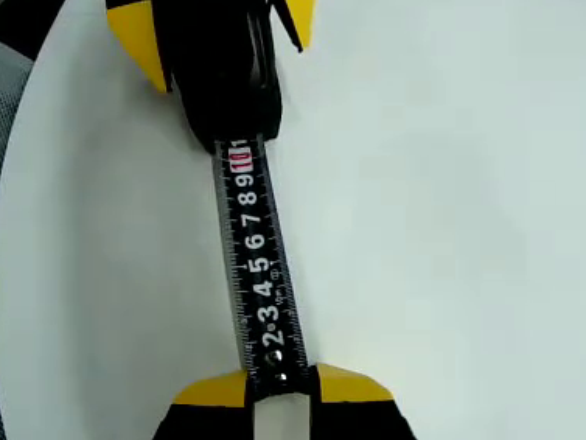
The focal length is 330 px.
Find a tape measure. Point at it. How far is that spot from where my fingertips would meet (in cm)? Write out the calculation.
Where the fingertips would meet: pixel (296, 366), depth ≈ 12.5 cm
Tape measure: pixel (266, 314), depth ≈ 12.2 cm
Forward = object depth - fingertip depth = 12.2 - 12.5 = -0.3 cm
Right of the fingertips ≈ -1.2 cm
Down from the fingertips ≈ -2.4 cm
Straight-line distance = √(forward² + right² + down²) = √((-0.3)² + (-1.2)² + (-2.4)²) = 2.7 cm
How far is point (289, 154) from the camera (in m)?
0.159
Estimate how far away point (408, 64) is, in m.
0.180
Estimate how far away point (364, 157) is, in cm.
15.7
